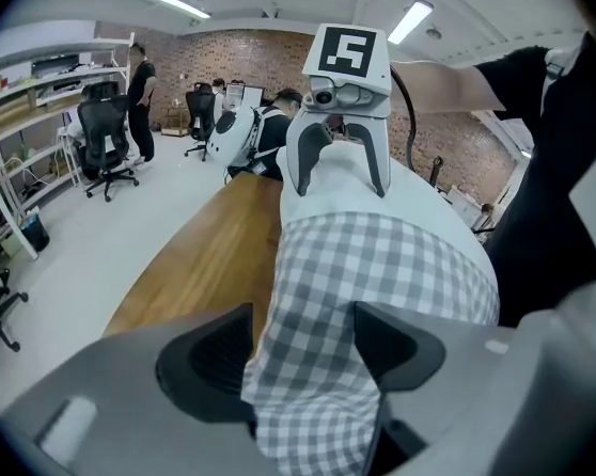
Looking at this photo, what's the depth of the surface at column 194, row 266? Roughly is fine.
It's 0.23 meters away.
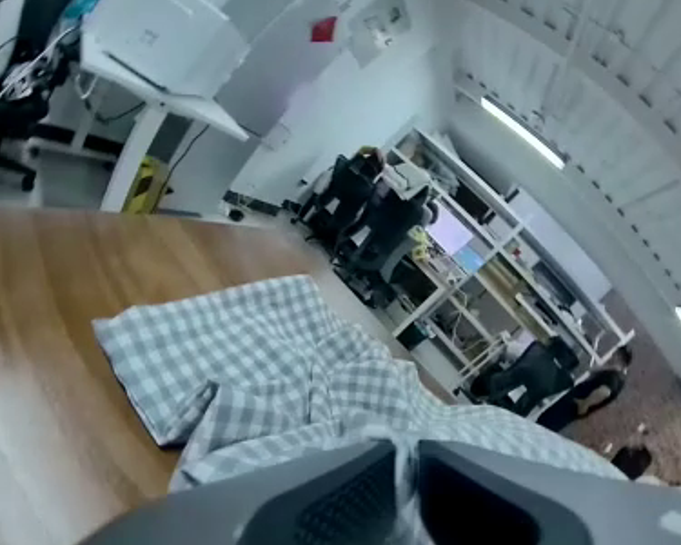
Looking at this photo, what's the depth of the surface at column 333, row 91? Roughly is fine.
It's 2.25 meters away.
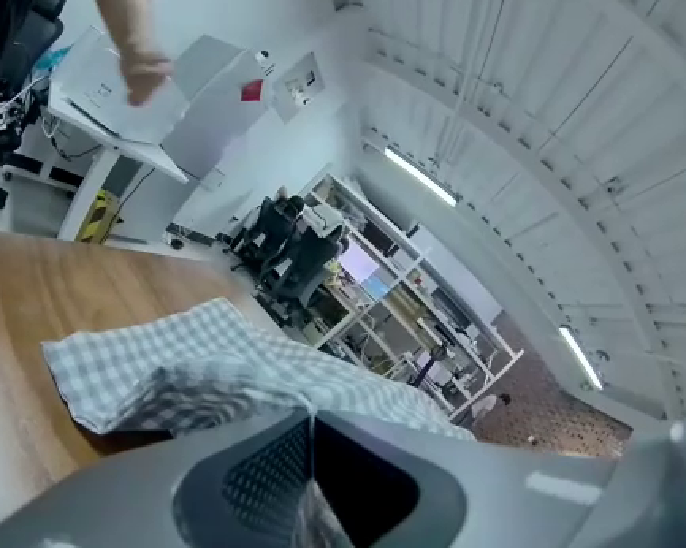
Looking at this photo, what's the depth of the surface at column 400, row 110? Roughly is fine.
It's 2.92 meters away.
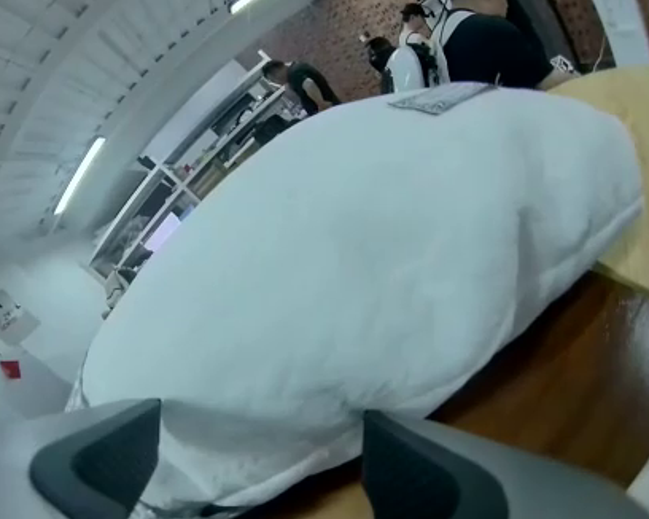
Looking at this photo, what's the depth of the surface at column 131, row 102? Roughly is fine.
It's 2.36 meters away.
